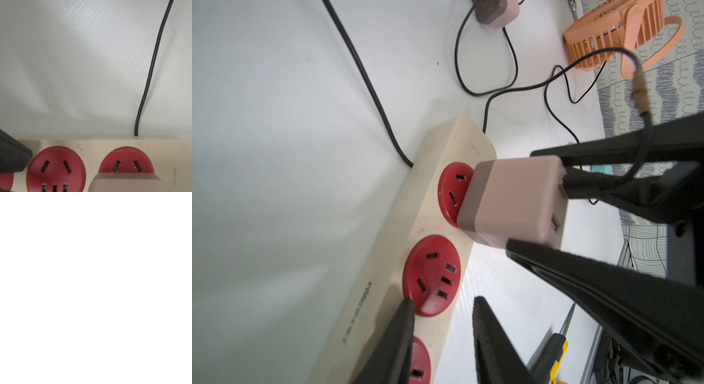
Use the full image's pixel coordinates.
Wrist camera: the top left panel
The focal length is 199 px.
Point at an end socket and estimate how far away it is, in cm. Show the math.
Location: (125, 160)
Edges: (103, 159), (150, 160)
Apparent span = sqrt((150 - 103)**2 + (160 - 159)**2) = 47 px
Physical span ~ 3.0 cm
Distance = focal length * physical span / apparent span = 199 * 3.0 / 47 = 12.7 cm
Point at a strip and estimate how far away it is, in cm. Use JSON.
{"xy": [180, 171], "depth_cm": 13.5}
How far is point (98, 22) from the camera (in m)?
0.169
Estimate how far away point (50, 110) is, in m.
0.159
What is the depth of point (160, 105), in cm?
16.8
